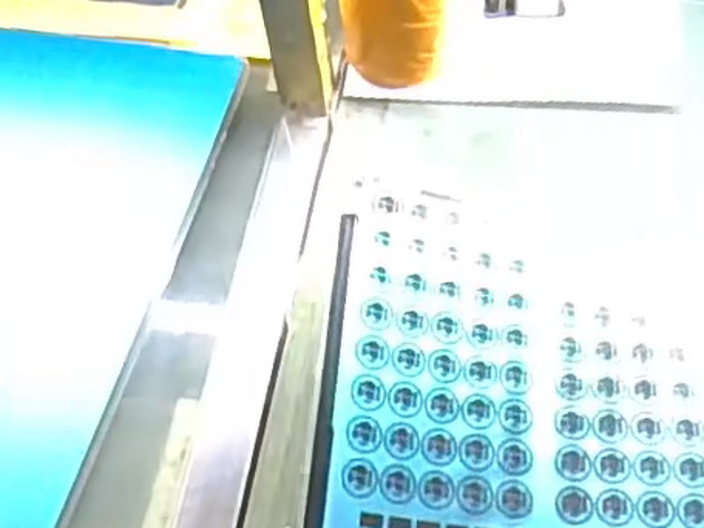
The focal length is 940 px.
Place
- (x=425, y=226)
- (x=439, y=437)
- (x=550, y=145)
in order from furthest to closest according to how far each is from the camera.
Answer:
(x=550, y=145)
(x=425, y=226)
(x=439, y=437)

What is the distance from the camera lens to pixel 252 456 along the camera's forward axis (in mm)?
469

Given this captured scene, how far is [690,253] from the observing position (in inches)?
20.15

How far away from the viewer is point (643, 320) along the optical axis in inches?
19.31

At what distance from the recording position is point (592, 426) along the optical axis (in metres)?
0.461

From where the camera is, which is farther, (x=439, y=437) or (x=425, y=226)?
(x=425, y=226)

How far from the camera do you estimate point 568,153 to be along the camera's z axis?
1.842 ft

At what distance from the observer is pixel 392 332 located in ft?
1.525

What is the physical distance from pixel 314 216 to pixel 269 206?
0.090 feet

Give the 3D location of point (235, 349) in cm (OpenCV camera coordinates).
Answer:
(-6.1, 4.5, 50.3)

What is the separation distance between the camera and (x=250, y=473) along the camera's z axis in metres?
0.465

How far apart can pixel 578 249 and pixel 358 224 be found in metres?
0.123

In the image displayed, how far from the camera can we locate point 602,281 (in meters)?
0.503

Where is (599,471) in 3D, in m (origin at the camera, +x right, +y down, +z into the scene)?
(0.118, 0.099, 0.448)

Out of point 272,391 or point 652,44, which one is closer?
point 272,391

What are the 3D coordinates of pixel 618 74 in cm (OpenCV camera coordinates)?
(17.3, -12.3, 60.2)

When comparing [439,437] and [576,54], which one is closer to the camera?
[439,437]

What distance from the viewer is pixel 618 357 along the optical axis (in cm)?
48.1

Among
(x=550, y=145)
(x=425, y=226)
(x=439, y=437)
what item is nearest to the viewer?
(x=439, y=437)

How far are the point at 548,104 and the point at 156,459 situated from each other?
1.050 ft

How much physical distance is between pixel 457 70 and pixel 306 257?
0.561 ft

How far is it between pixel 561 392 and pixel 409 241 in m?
0.108

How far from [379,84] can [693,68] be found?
0.205 metres
